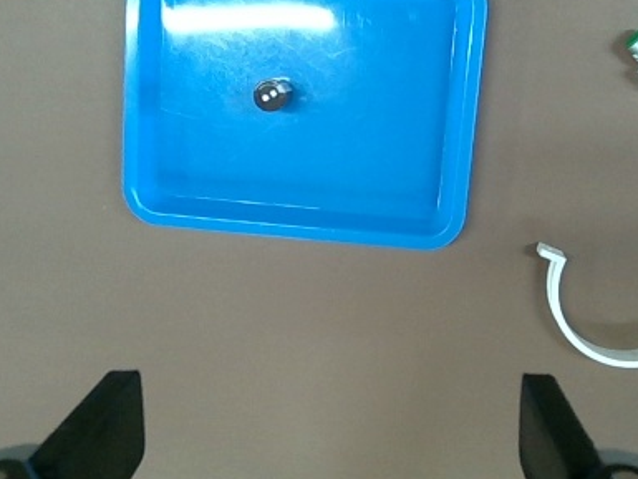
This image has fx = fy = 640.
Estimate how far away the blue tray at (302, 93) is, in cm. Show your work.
Actual span: about 33.4 cm
Opposite edges: (125, 83), (477, 111)
Span in pixels = sqrt((477 - 125)^2 + (111 - 83)^2) = 353 px
Distance = focal length * actual span / span in pixels = 640 * 33.4 / 353 = 60.6 cm
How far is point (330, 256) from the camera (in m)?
0.655
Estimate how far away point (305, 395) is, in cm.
68.1
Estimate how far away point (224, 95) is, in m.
0.633
